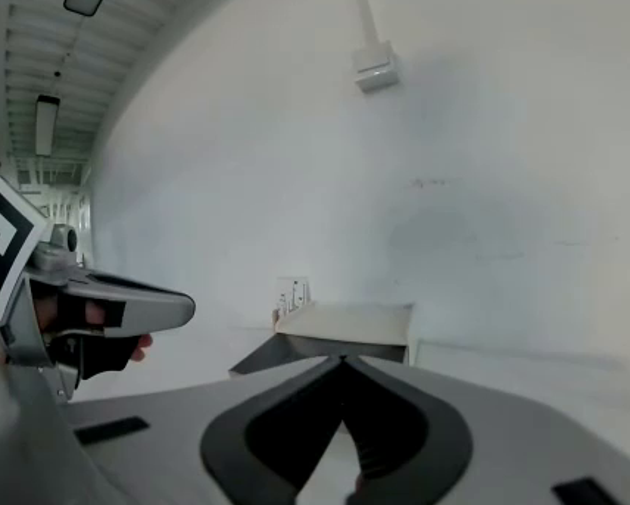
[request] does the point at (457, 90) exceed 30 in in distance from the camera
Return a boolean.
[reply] False
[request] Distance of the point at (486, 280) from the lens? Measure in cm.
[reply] Around 32.9 cm.
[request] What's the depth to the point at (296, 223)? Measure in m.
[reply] Around 0.522 m.
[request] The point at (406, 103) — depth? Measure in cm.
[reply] Around 36.1 cm.
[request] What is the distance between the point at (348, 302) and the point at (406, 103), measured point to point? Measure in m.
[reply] Around 0.432 m.
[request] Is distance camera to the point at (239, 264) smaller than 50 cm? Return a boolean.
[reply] False
